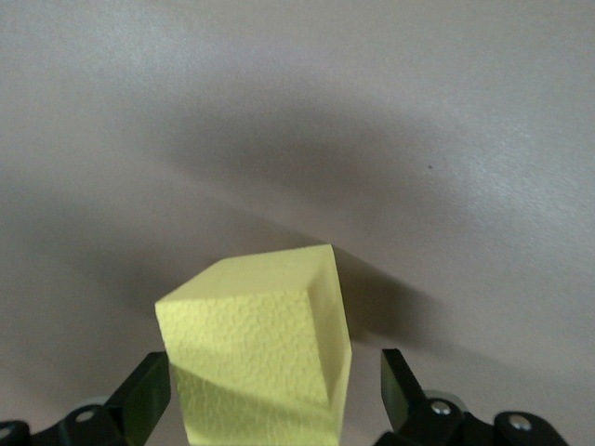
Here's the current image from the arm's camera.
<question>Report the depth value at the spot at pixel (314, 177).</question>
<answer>17.1 cm.</answer>
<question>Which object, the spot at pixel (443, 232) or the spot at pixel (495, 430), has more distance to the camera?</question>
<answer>The spot at pixel (443, 232).</answer>
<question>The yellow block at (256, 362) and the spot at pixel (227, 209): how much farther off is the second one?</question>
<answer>6.2 cm.</answer>
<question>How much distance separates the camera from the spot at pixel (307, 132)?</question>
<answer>16.8 cm.</answer>
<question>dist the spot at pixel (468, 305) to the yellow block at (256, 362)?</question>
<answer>10.3 cm.</answer>
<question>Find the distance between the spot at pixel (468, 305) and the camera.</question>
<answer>16.6 cm.</answer>
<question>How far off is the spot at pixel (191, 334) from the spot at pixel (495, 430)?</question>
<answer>9.8 cm.</answer>
